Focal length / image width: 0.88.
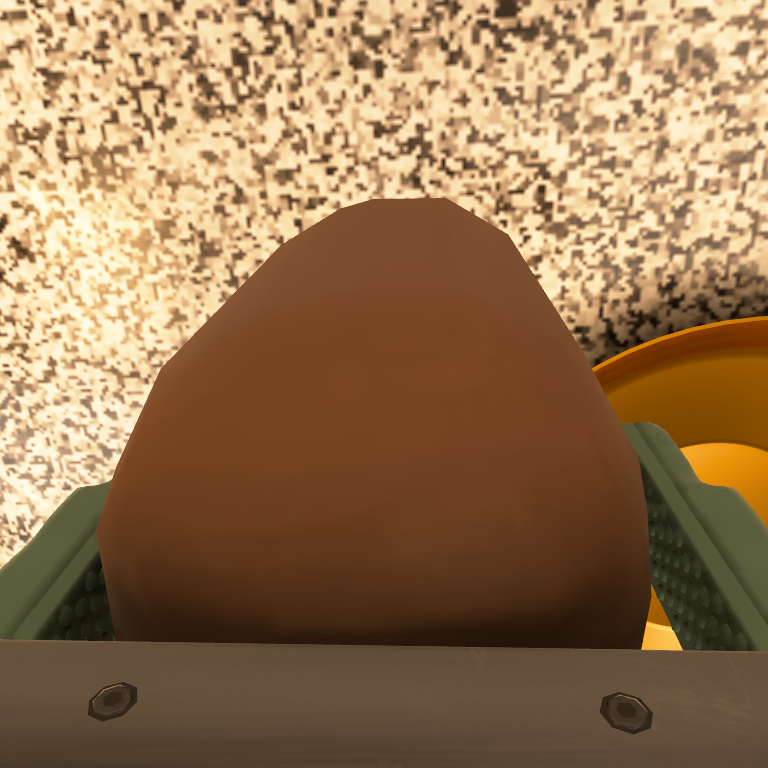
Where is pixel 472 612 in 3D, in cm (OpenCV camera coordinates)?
(1.0, 2.7, 8.0)

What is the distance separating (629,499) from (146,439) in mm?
67

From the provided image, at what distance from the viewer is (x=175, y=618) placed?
8.6cm

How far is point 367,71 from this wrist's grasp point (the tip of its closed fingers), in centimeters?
27.3

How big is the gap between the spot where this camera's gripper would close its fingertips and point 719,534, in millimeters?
72

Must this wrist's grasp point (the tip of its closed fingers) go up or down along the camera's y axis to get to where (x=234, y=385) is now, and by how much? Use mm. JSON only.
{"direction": "up", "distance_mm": 18}

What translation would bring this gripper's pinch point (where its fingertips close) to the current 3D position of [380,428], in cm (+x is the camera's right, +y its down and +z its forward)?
(-0.5, -1.3, -8.1)

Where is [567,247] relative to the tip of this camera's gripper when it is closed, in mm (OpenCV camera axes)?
(102, -97, 230)

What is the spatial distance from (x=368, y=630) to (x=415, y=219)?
0.346 feet

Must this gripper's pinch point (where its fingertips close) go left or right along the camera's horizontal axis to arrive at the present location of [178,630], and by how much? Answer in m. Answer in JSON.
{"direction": "left", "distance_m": 0.030}

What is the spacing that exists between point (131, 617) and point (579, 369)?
0.072 metres

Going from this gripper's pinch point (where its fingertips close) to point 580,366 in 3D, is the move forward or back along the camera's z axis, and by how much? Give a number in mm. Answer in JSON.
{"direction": "back", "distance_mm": 63}

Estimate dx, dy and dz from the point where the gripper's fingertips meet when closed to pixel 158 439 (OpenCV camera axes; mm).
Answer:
(-34, -11, -72)

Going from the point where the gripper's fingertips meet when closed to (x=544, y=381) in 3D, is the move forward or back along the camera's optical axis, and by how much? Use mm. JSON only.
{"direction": "back", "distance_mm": 72}

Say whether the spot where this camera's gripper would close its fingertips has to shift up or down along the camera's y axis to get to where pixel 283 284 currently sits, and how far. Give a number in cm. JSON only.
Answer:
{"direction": "up", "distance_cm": 3.5}

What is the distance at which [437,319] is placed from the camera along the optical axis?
0.094 metres

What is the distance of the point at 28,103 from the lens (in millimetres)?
379

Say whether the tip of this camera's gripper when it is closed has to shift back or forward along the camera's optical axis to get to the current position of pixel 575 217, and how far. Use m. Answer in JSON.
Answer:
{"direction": "forward", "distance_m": 0.223}

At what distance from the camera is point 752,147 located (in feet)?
1.204

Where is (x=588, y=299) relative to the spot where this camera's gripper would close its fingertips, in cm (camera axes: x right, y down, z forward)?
(11.7, -6.9, 24.1)
